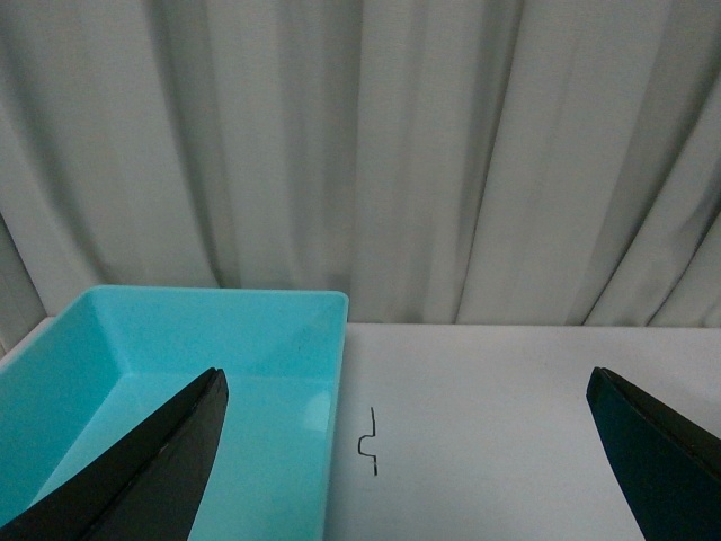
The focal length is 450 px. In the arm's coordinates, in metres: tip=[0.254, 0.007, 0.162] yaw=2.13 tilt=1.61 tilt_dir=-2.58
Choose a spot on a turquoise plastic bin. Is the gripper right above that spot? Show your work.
Turquoise plastic bin: at (124, 348)
Spot straight below the gripper: below the image
Error right in the image ~ -0.236 m
Error up in the image ~ 0.281 m
Image right, in the arm's axes = (cos(yaw), sin(yaw)) = (cos(2.13), sin(2.13)) = (-0.531, 0.848)
Image up, in the arm's axes = (-sin(yaw), cos(yaw)) = (-0.848, -0.531)
Move = error right * image right + error up * image up = -0.236 * (-0.531, 0.848) + 0.281 * (-0.848, -0.531) = (-0.113, -0.349) m
New position = tip + move = (0.254, 0.007) + (-0.113, -0.349) = (0.141, -0.342) m
Distance to move = sqrt((-0.113)**2 + (-0.349)**2) = 0.367 m
Lined up (within 0.02 m)? 0.367 >= 0.02, so no
